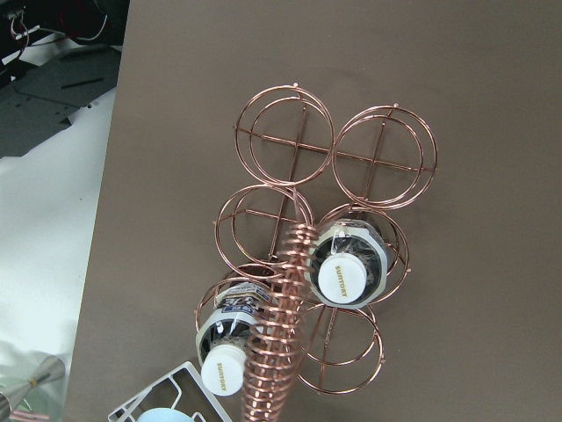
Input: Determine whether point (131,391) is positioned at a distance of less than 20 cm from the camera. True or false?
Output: False.
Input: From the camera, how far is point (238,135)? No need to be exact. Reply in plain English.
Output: In camera coordinates, point (238,135) has a depth of 47 cm.
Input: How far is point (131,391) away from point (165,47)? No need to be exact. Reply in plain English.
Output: Measured in 3D, the distance from point (131,391) to point (165,47) is 43 cm.
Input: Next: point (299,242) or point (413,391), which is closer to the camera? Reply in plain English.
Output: Depth-wise, of point (299,242) and point (413,391), the nearer is point (299,242).
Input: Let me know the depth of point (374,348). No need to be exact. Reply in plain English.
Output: Point (374,348) has a depth from the camera of 48 cm.
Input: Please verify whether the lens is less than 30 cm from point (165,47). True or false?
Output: False.
